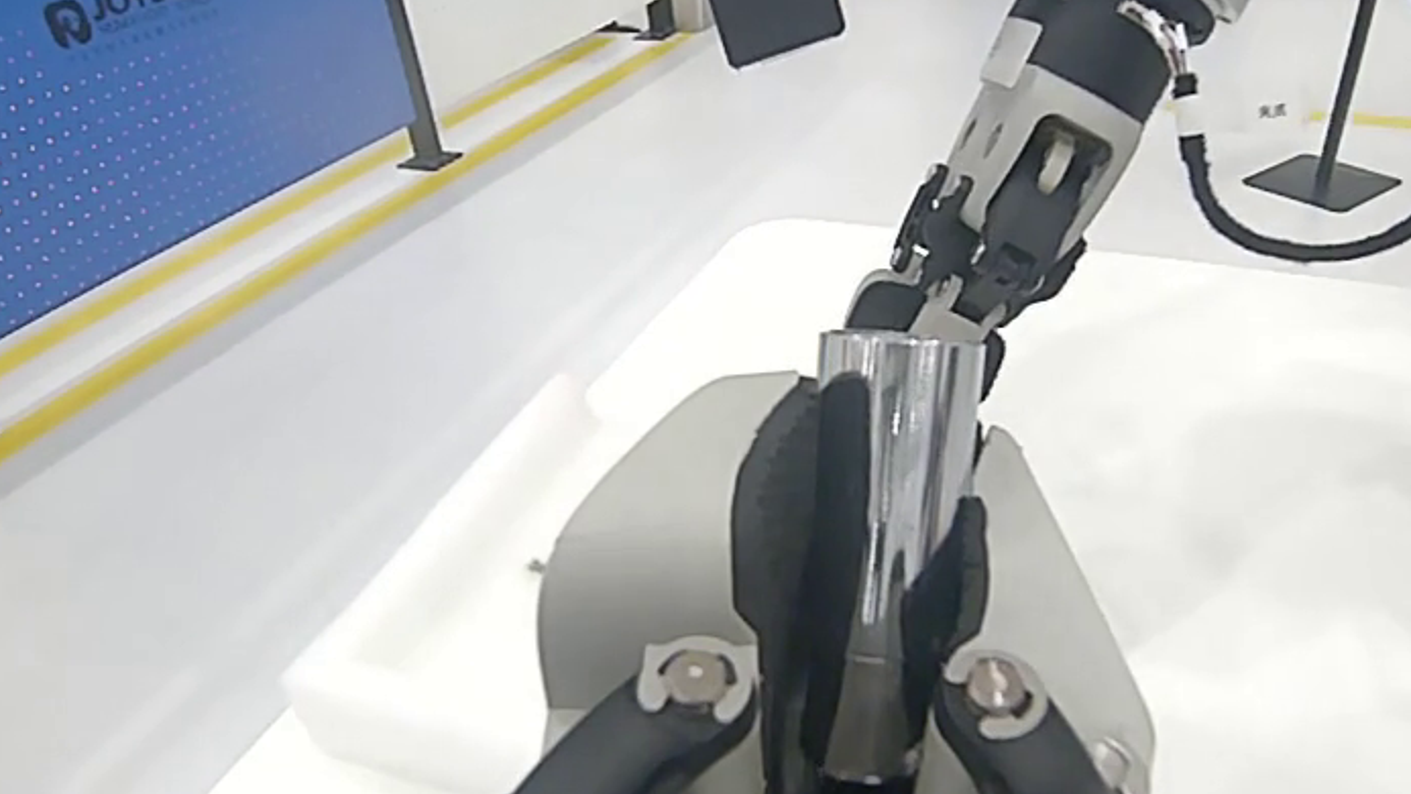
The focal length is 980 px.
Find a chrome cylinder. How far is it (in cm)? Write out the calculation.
Position in the image: (907, 395)
Edge pixels: (872, 783), (902, 334)
Apparent size = sqrt((902 - 872)^2 + (783 - 334)^2) = 450 px
True size ≈ 5.3 cm
Depth = focal length * true size / apparent size = 980 * 5.3 / 450 = 11.5 cm
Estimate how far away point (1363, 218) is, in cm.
227.3
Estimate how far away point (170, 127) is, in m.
2.13
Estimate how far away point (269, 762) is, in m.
0.43
